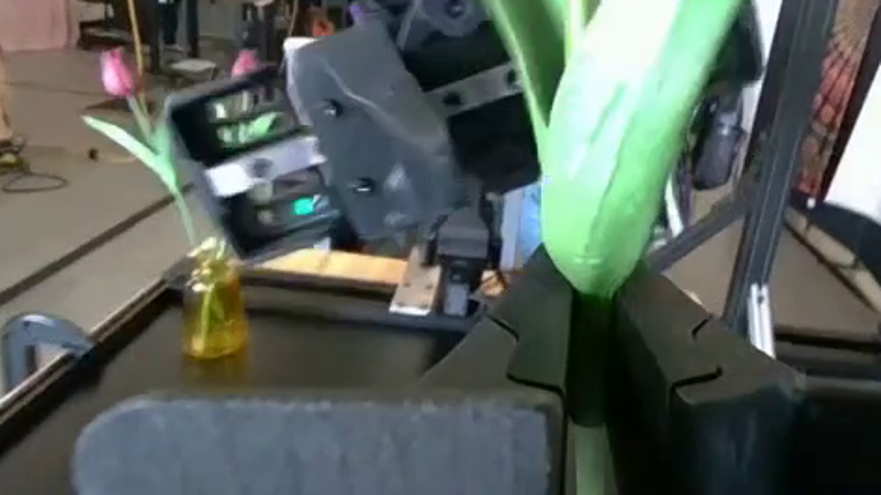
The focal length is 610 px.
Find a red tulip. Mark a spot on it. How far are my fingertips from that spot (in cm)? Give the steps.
Where the fingertips would meet: at (582, 274), depth ~ 11.0 cm
Red tulip: at (118, 79), depth ~ 59.2 cm
Ahead = object depth - fingertip depth = 59.2 - 11.0 = 48.2 cm
Right of the fingertips ~ -41.3 cm
Down from the fingertips ~ -10.7 cm
Total distance = sqrt(ahead**2 + right**2 + down**2) = sqrt(48.2**2 + (-41.3)**2 + (-10.7)**2) = 64.4 cm
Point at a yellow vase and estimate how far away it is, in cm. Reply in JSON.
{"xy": [213, 322], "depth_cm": 65.7}
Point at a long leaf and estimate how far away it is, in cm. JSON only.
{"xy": [631, 84], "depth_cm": 7.6}
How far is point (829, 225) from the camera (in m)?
3.281
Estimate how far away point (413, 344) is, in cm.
73.1
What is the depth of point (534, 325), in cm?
7.2
